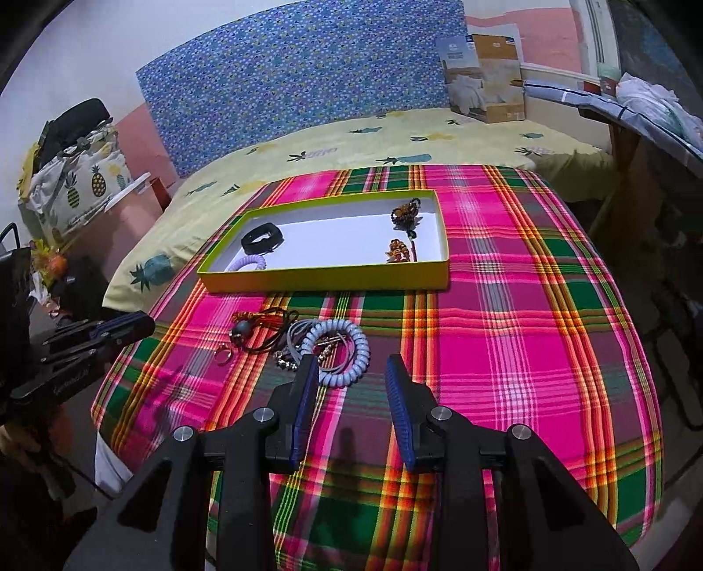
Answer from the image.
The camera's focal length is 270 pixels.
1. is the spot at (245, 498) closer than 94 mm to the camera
yes
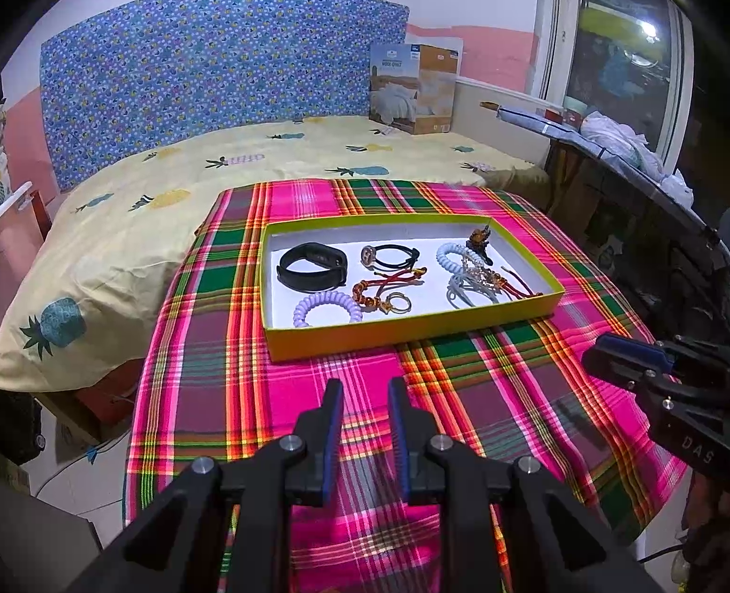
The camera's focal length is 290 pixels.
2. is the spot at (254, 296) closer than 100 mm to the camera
no
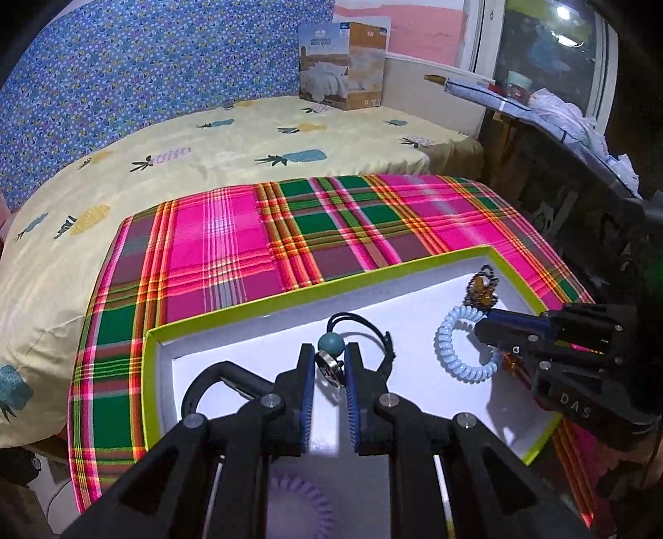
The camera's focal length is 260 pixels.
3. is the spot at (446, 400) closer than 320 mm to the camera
yes
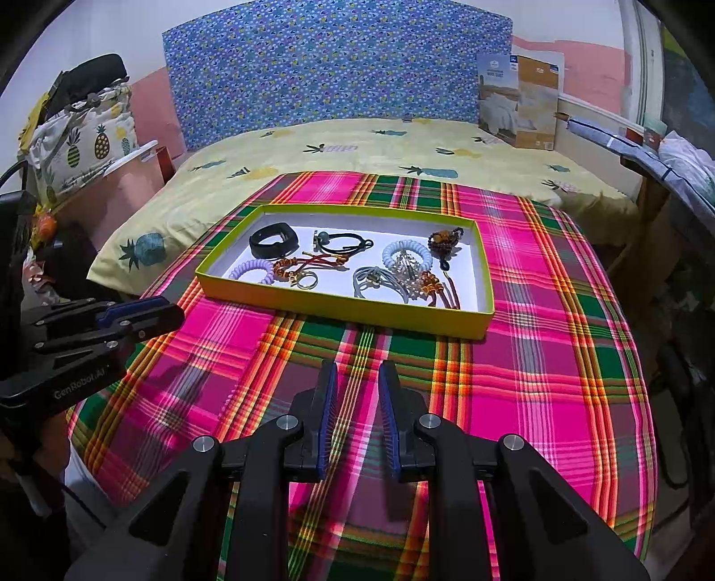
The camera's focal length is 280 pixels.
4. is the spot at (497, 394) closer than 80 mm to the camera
no
